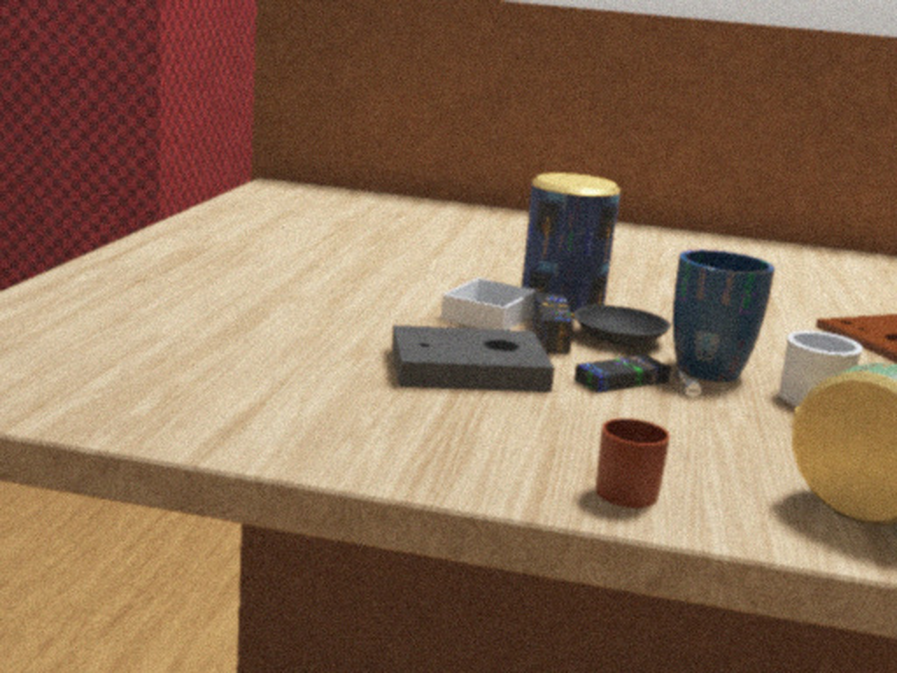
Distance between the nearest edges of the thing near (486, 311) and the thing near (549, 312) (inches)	0.3 inches
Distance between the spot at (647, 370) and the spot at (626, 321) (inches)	5.3 inches
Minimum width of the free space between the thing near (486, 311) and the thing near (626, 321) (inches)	1.6 inches
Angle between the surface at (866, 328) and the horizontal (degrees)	1 degree
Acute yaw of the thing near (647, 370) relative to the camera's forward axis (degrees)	57 degrees
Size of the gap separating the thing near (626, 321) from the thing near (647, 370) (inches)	1.4 inches
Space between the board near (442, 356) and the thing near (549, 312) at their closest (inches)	0.3 inches
